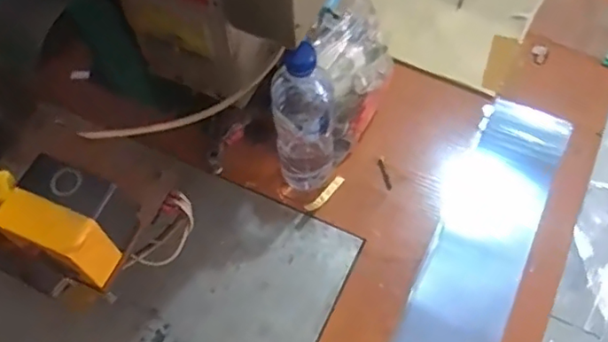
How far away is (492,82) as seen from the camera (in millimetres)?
826

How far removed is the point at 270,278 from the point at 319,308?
0.226ft

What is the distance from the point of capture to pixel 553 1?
0.906 meters

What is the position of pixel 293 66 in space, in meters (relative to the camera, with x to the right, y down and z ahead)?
(-0.010, -0.102, 0.569)

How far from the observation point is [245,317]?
2.213 ft

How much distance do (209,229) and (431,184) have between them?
287 millimetres

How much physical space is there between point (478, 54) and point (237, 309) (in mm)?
498

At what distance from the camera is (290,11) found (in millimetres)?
510

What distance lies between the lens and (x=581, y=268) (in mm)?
1475

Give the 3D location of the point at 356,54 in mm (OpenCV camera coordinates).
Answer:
(64, -141, 706)

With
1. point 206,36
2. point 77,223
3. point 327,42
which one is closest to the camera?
point 77,223

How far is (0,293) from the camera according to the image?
0.671 metres

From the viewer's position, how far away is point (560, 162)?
2.427 ft

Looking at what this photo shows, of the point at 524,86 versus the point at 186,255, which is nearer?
the point at 186,255

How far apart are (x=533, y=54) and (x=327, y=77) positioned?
0.389 metres

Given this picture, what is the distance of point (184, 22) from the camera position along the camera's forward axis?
57.7 cm

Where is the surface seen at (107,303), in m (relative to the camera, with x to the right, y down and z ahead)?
(-0.228, 0.154, 0.677)

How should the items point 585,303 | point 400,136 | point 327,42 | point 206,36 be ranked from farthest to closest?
point 585,303 → point 400,136 → point 327,42 → point 206,36

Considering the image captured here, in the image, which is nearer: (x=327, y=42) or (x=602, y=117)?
(x=327, y=42)

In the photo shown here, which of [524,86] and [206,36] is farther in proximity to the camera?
[524,86]

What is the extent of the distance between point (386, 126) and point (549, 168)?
8.53 inches

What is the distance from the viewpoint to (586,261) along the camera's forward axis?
4.915 feet

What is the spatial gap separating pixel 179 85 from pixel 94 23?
20.8cm
